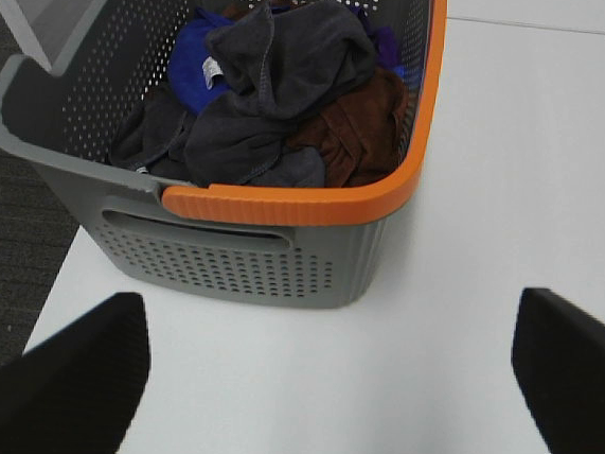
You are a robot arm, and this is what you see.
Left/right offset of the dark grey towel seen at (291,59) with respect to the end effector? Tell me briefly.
Close to 1.1 inches to the left.

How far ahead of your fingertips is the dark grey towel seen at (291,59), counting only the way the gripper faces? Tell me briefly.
About 14.6 inches, forward only.

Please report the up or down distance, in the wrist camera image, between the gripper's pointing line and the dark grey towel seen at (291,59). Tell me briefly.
You need 0.6 inches up.

